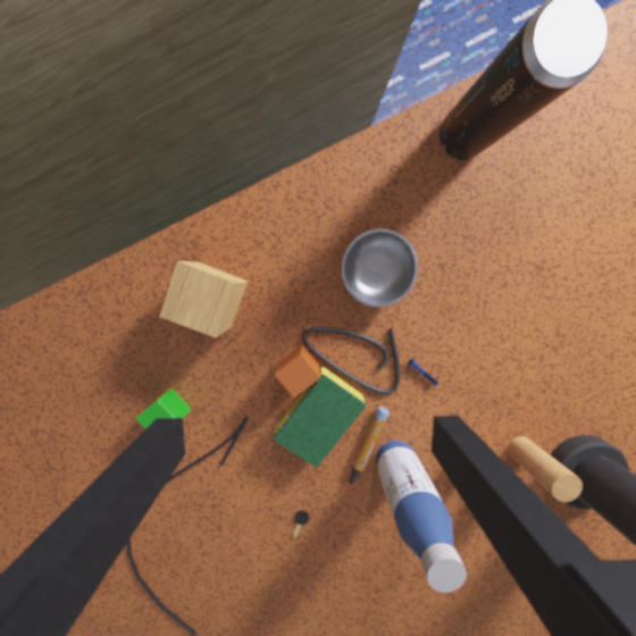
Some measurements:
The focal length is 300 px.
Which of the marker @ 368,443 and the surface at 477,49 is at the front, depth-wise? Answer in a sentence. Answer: The marker @ 368,443 is closer to the camera.
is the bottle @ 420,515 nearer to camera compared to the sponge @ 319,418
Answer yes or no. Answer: Yes
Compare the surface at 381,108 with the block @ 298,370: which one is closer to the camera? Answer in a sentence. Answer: The block @ 298,370 sits closer.
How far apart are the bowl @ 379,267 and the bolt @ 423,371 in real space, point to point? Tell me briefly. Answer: Roughly 13.2cm in a straight line.
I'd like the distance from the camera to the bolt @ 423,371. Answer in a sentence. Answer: I'd estimate 34.7cm.
